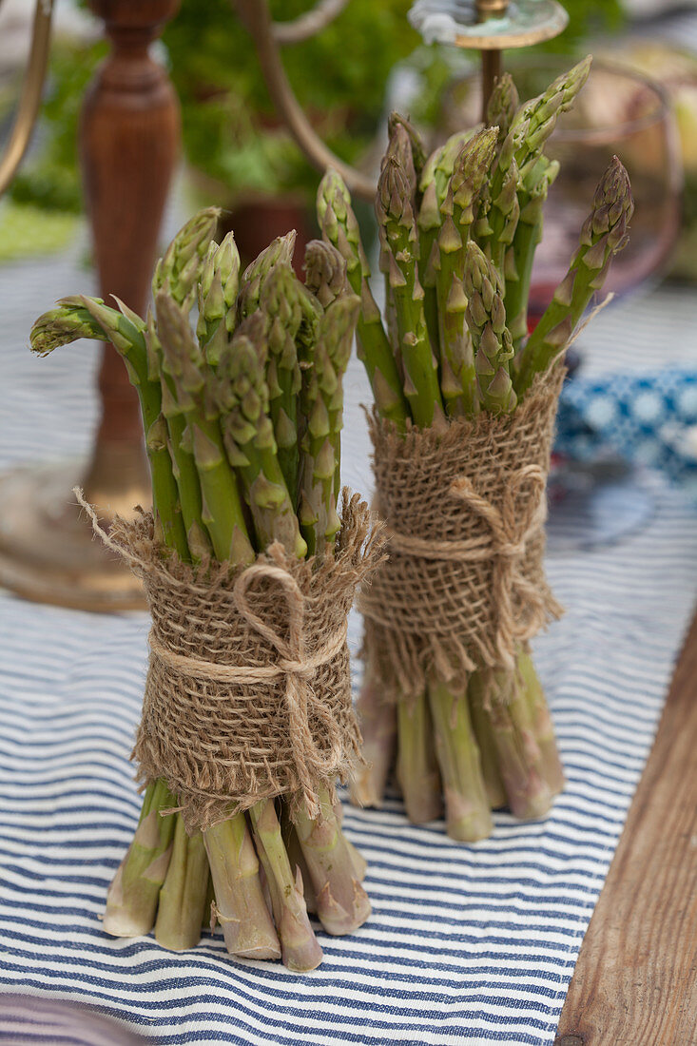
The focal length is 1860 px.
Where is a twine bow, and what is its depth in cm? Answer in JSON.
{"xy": [298, 676], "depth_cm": 47.1}
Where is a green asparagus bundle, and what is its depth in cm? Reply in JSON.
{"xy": [464, 383], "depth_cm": 50.0}
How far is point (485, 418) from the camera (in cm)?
50.5
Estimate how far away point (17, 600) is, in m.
0.668
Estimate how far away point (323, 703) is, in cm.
48.3
